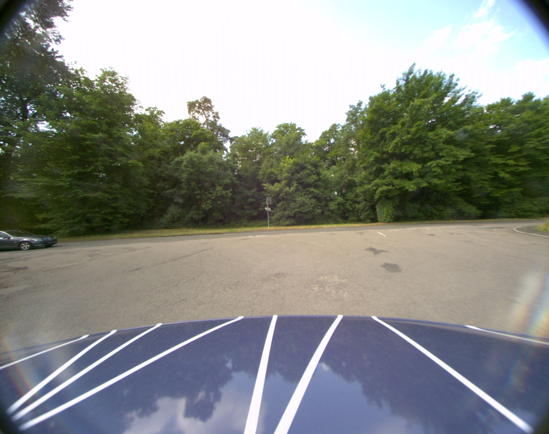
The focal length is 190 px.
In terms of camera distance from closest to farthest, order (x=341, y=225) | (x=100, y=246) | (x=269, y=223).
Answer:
(x=100, y=246)
(x=341, y=225)
(x=269, y=223)

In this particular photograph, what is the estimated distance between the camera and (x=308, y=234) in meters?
15.9

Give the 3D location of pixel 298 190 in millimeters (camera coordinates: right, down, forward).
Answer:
(3438, -4312, 29320)

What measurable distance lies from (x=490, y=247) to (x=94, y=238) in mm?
29296

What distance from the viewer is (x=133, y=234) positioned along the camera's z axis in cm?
2143

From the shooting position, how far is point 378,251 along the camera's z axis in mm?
8087

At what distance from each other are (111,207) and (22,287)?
1876 cm

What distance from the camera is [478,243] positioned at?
9491mm

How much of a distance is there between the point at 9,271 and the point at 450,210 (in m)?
40.9

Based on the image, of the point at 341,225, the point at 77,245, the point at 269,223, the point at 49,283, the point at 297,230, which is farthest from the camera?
the point at 269,223

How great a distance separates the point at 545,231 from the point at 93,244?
3224 cm

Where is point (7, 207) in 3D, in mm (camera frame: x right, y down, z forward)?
(-30368, -1309, 21857)

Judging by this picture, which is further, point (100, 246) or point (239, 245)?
point (100, 246)

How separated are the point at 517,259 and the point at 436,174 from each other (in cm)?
1916

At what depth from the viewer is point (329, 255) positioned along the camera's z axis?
755 cm

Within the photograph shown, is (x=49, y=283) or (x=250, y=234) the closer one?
(x=49, y=283)

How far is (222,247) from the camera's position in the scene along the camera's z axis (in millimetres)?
10929

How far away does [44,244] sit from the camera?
13512 mm

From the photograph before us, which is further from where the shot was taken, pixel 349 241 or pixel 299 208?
pixel 299 208

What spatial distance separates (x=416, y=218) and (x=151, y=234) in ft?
118

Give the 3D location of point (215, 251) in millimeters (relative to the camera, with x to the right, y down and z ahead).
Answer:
(-3055, 1660, 9884)

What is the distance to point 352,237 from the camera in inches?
520

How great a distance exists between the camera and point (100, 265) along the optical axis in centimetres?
819
